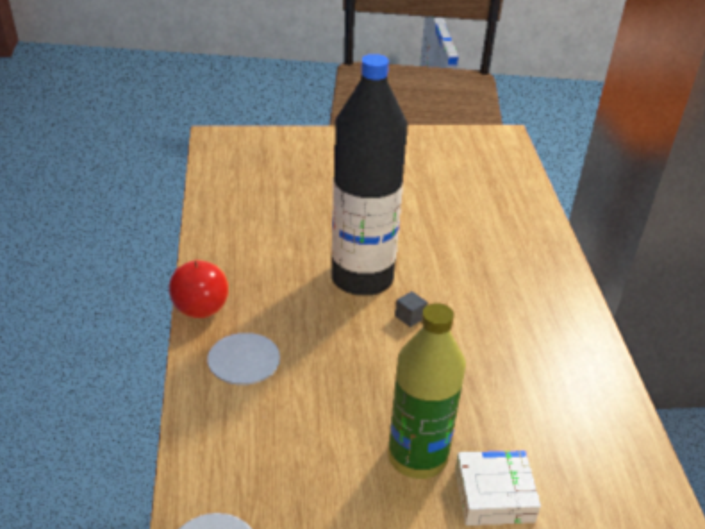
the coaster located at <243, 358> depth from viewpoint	40.4 inches
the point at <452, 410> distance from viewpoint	33.1 inches
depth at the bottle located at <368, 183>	40.4 inches
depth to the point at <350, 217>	41.9 inches
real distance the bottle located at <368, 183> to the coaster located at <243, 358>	10.3 inches
